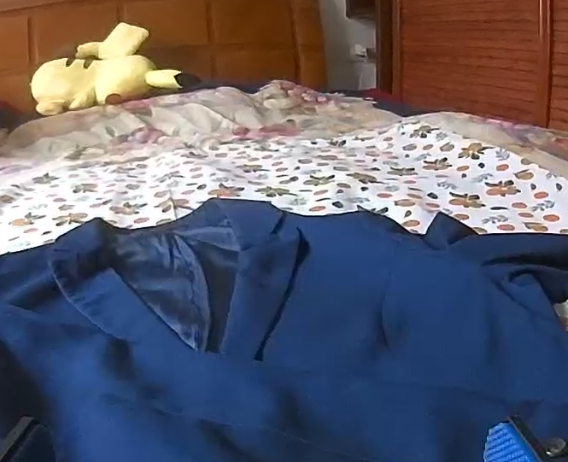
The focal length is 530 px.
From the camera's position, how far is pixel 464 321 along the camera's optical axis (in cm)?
32.1

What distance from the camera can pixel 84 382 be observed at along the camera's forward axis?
281 millimetres

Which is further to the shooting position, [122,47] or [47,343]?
[122,47]

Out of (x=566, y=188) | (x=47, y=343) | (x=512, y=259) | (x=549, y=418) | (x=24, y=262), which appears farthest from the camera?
(x=566, y=188)

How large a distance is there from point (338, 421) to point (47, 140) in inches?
51.90

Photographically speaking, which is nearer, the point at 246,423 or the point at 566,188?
the point at 246,423

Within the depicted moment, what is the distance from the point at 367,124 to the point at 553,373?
1096mm

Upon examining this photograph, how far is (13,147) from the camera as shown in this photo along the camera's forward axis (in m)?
1.303

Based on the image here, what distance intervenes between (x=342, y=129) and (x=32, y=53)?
1.126 metres

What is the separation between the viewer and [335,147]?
3.319ft

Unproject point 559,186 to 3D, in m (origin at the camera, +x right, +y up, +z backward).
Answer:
(0.368, 0.065, -0.633)

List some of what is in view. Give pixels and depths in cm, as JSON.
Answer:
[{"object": "wooden headboard", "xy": [119, 10], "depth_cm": 169.2}, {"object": "navy blue jacket", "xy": [275, 367], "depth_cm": 30.1}, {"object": "yellow plush toy", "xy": [104, 68], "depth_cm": 154.7}]

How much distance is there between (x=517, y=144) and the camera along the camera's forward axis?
78.8 cm

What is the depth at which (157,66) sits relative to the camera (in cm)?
174.4

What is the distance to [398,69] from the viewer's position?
1687 millimetres

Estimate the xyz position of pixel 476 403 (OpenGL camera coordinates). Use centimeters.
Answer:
(9.8, -8.6, -24.4)

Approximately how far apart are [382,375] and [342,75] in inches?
78.40

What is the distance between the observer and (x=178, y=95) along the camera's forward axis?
1.549 metres
